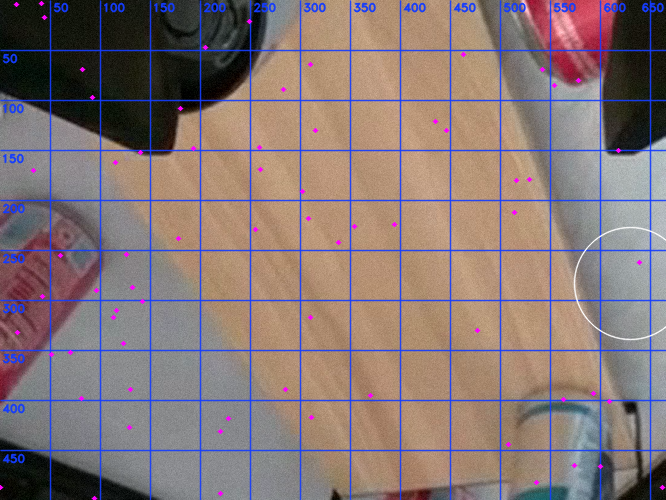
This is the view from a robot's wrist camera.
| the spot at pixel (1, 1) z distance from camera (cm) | 7.7 |
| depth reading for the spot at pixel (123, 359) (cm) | 56.5 |
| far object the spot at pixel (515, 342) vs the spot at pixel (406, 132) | spot at pixel (515, 342) |
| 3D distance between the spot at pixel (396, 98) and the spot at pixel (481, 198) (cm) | 6.0 |
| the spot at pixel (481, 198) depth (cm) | 35.3 |
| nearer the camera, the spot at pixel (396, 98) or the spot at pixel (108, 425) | spot at pixel (396, 98) |
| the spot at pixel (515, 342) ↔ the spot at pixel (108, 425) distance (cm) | 34.6 |
